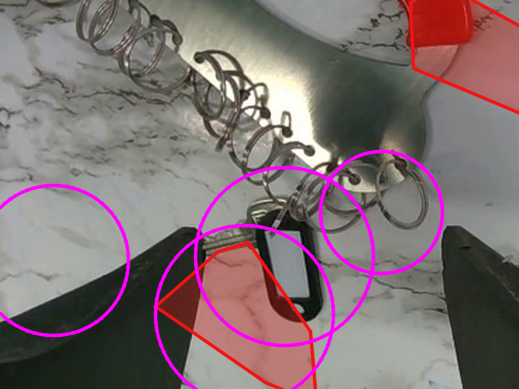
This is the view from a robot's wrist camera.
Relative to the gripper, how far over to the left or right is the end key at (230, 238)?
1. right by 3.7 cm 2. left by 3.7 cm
2
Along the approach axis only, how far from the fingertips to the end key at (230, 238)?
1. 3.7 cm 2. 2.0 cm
1
